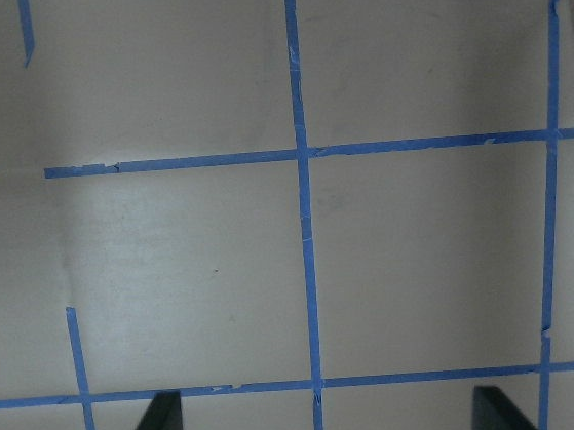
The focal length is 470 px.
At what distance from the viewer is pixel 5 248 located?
0.477m

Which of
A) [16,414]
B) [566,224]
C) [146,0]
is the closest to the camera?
[146,0]

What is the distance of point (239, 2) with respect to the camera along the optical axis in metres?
0.434

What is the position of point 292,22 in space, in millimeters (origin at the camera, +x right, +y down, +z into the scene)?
(5, -176, 436)

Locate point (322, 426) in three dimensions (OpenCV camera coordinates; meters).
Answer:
(0.039, 0.227, 0.505)

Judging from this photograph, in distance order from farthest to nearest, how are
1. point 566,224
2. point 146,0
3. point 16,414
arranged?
point 16,414
point 566,224
point 146,0

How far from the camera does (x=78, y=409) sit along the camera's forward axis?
0.505 m

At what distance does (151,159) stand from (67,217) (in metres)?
0.103

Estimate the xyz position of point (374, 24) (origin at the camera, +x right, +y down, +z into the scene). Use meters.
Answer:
(0.080, -0.174, 0.436)

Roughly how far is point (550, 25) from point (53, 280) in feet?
1.761

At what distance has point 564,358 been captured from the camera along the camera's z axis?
487 millimetres

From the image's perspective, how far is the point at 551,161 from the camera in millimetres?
454

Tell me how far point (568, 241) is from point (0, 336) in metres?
0.586

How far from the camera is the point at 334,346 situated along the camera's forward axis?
48.9 centimetres

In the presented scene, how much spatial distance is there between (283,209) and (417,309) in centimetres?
17.0

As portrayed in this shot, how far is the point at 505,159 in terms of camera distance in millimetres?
454

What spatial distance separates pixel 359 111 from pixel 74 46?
272 mm

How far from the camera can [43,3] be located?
43.7cm

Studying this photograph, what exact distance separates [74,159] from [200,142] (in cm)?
12.4

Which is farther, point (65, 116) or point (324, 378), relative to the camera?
point (324, 378)

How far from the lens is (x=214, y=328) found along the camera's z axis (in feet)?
1.600
